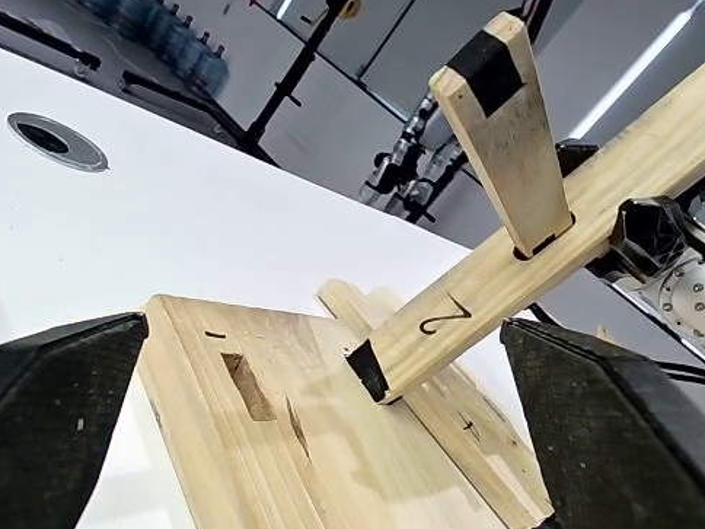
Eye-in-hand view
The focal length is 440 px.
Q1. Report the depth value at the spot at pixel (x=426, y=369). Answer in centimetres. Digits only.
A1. 24.8

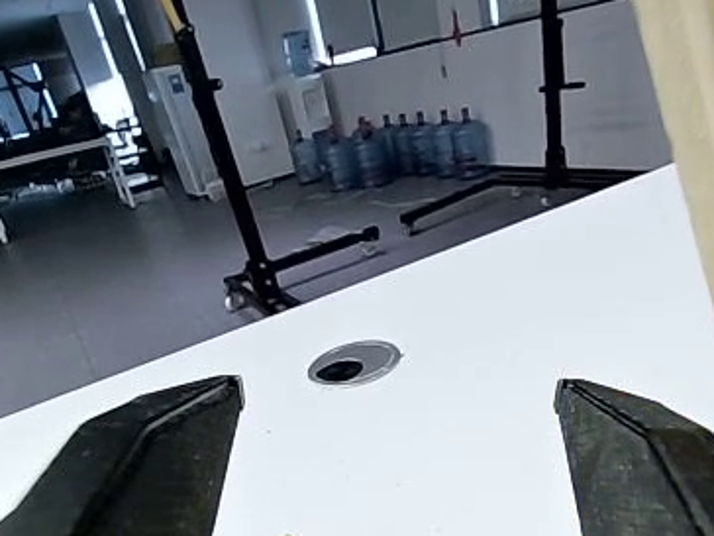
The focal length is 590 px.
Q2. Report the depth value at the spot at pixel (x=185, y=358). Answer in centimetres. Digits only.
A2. 42.4

